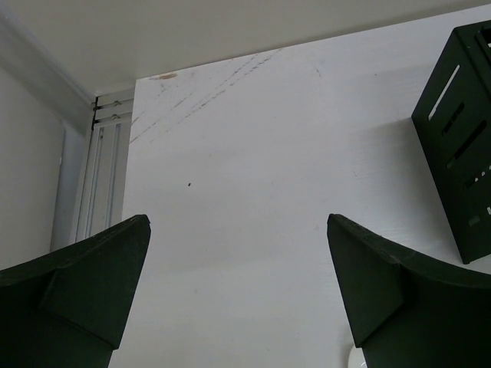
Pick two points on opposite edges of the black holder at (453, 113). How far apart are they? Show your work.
Actual size: about 19.1 cm
Opposite edges: (451, 34), (451, 228)
Size in the image = 228 - 34 = 194 px
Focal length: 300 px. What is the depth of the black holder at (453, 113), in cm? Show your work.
Distance from the camera = focal length * actual size / size in the image = 300 * 19.1 / 194 = 29.5 cm
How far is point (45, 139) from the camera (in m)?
0.51
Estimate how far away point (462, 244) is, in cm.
29.9
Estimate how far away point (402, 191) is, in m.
0.34
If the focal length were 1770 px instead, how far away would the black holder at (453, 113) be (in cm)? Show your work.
Distance from the camera = focal length * actual size / size in the image = 1770 * 19.1 / 194 = 174.3 cm
